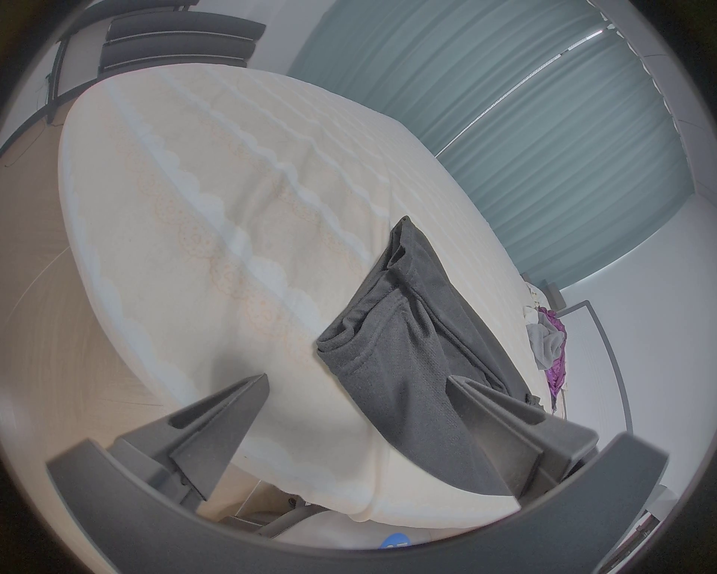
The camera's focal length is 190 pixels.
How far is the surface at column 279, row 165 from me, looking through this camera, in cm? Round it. about 14 cm
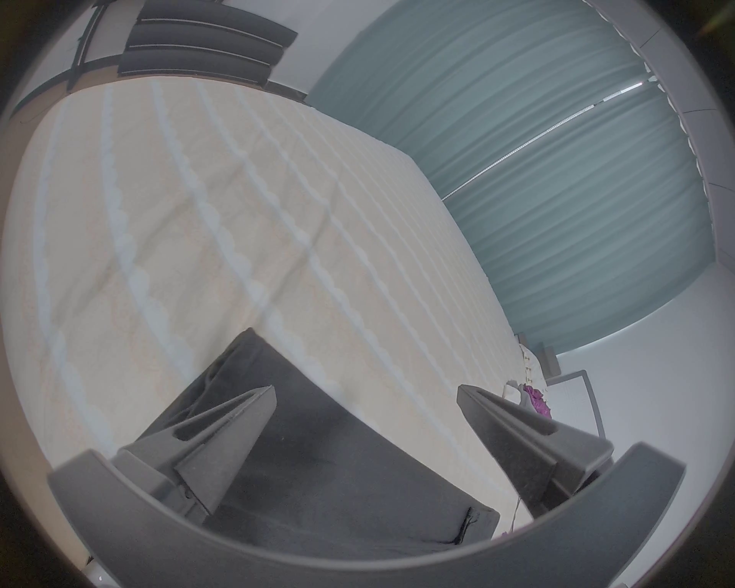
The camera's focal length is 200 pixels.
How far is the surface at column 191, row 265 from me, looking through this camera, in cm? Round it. about 12 cm
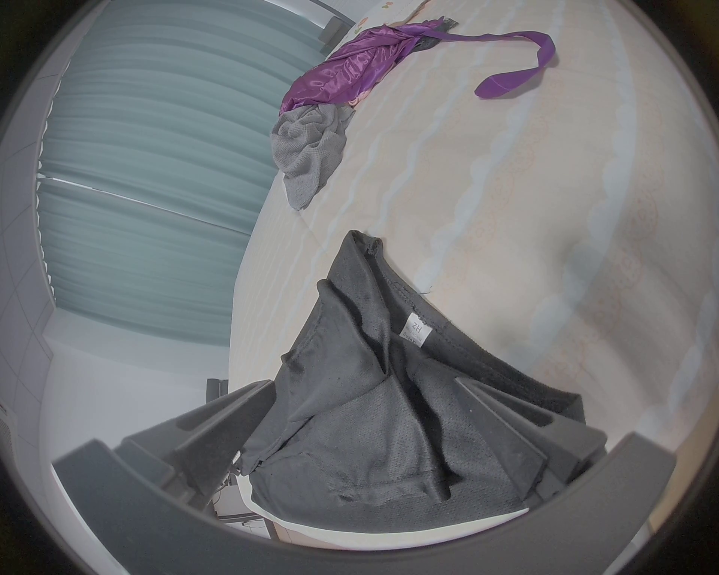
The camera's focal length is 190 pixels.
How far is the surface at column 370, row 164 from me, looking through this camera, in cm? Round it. about 21 cm
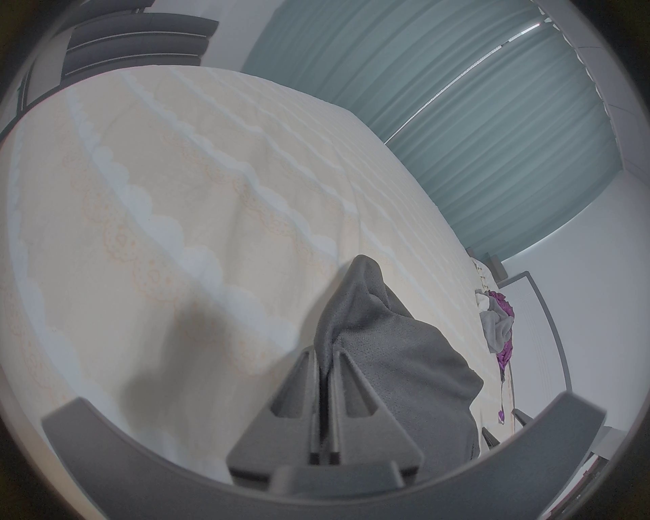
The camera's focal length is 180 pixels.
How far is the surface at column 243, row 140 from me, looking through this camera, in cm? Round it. about 14 cm
